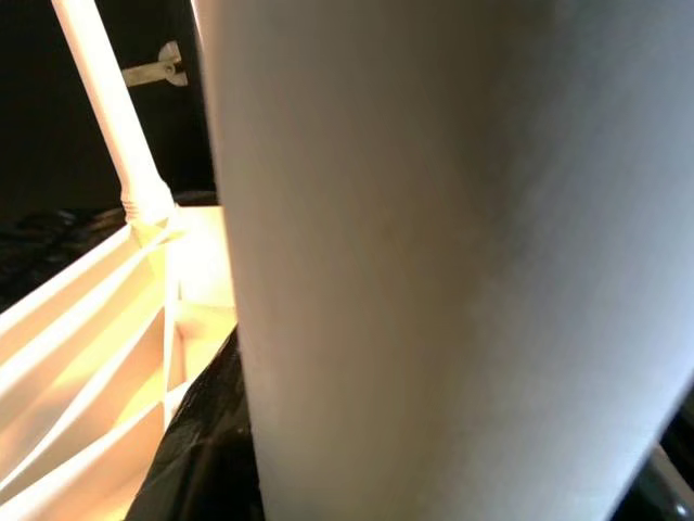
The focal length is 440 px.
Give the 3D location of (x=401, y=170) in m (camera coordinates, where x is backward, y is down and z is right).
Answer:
(-0.046, -0.009, 0.006)

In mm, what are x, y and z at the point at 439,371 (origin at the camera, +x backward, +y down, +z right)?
(-53, 14, 11)

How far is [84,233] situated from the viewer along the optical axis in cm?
54.7

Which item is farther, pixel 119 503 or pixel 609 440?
pixel 119 503

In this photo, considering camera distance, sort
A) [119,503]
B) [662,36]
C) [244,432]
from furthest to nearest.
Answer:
[119,503] → [244,432] → [662,36]

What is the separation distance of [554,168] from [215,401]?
5.8cm

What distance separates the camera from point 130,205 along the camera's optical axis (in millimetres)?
470

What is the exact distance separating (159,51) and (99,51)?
12.33 inches

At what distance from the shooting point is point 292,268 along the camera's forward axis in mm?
53

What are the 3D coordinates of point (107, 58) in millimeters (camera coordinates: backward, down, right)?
(-396, -180, -220)

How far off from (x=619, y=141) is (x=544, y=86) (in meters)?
0.010

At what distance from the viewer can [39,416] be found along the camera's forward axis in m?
0.264

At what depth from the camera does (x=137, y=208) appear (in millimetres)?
471

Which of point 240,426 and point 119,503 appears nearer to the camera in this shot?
point 240,426

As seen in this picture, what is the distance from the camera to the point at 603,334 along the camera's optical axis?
0.053m

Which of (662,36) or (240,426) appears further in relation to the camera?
(240,426)

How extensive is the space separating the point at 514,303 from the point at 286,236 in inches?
1.09

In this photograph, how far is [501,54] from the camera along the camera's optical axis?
4.1 cm

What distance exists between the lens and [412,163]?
0.045 metres

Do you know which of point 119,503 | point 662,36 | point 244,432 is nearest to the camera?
point 662,36

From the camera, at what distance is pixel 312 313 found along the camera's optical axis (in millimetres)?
54

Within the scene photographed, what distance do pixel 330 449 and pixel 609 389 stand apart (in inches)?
1.50
